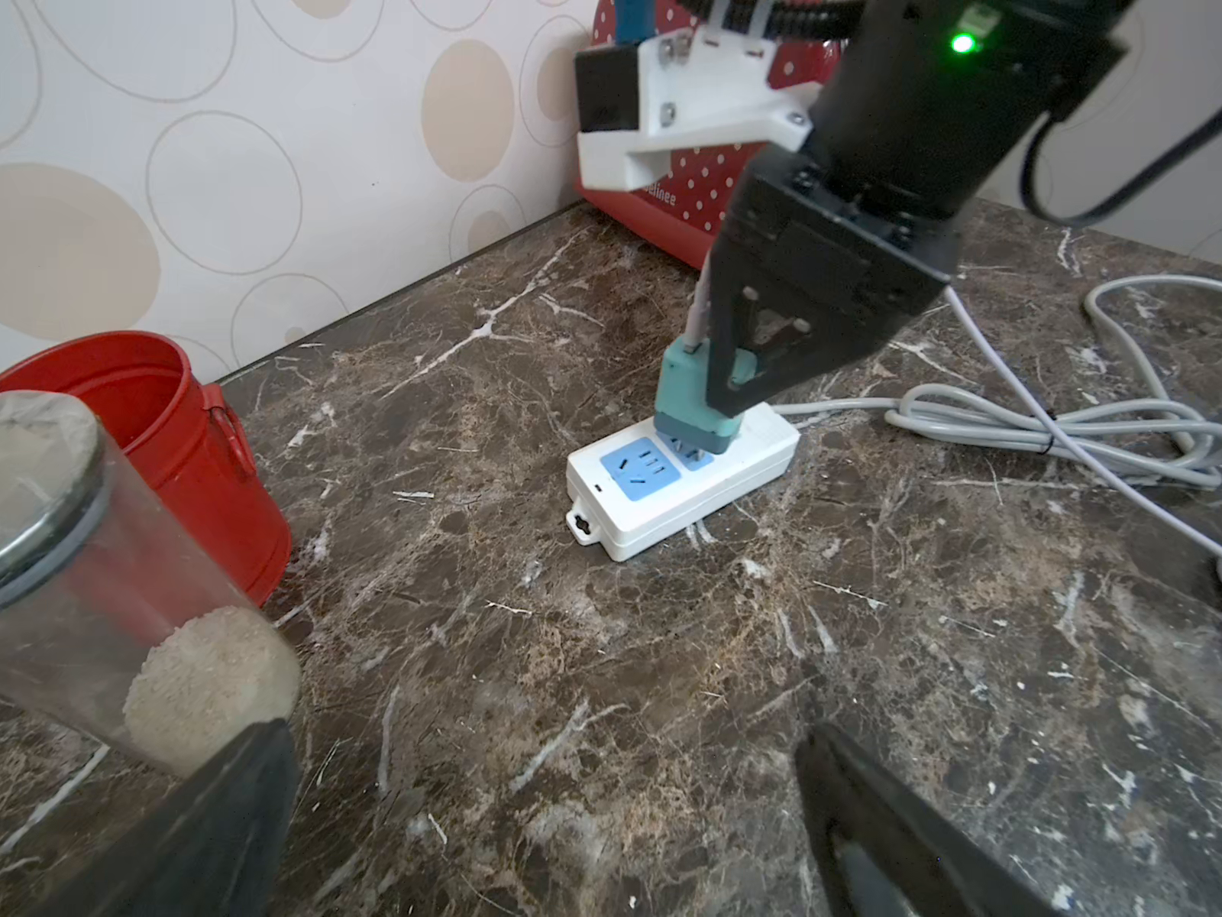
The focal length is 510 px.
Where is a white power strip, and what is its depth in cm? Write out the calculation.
Position in the image: (641, 488)
Edges: (650, 418), (703, 516)
Size in pixels = sqrt((703 - 650)^2 + (516 - 418)^2) = 111 px
True size ≈ 5.8 cm
Depth = focal length * true size / size in pixels = 510 * 5.8 / 111 = 26.6 cm
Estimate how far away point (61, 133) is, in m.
0.305
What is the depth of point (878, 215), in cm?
15.4
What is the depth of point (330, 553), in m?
0.294
